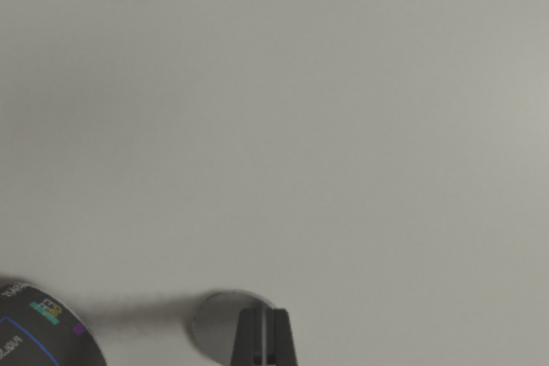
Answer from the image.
Q1. Is the gripper going to be short of pixel (89, 136) even after moving 10 mm in the direction it points? (yes/no)
A1. Yes

Q2. What is the coin's position relative to the fingertips, in the tool frame in millimeters? Digits only. Positive means right and up and forward.
A2. (-11, -7, +3)

Q3. Which direction and how far sideways to align the fingertips with pixel (89, 136) in millimeters? Digits only. Count right as positive.
A3. -46

